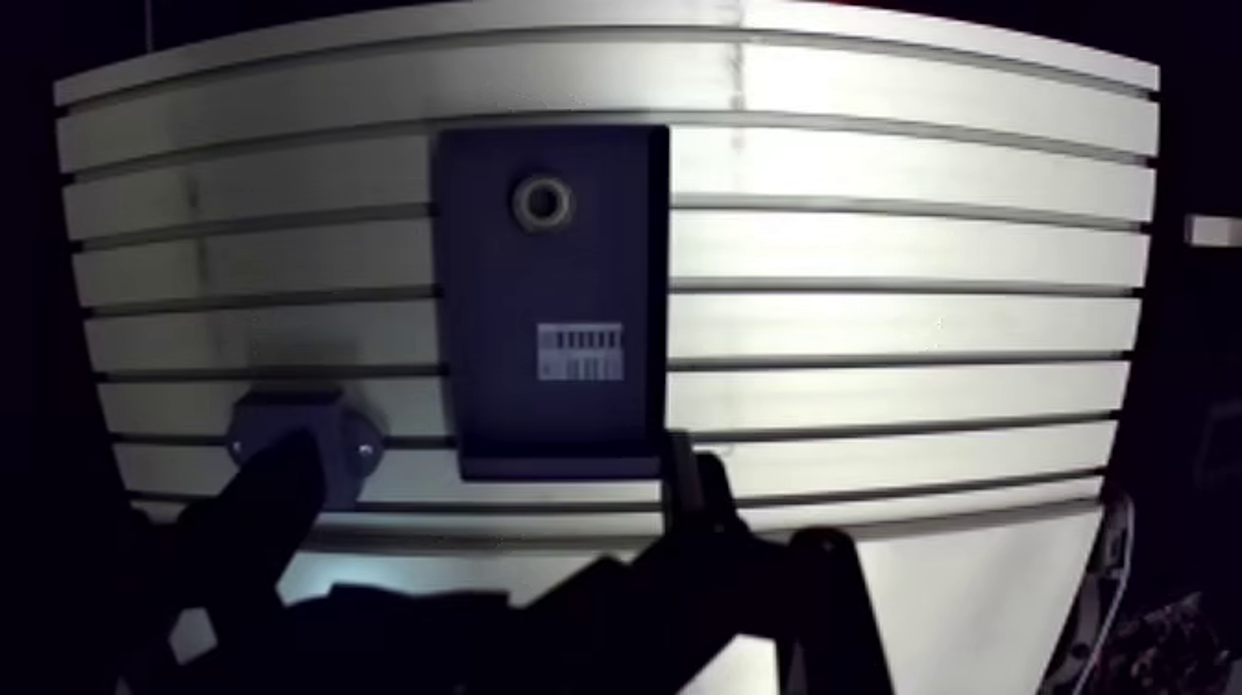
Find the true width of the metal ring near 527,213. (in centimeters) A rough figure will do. 3 cm.
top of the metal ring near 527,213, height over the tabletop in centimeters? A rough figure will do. 2 cm.
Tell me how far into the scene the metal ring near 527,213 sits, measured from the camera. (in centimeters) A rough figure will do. 39 cm.
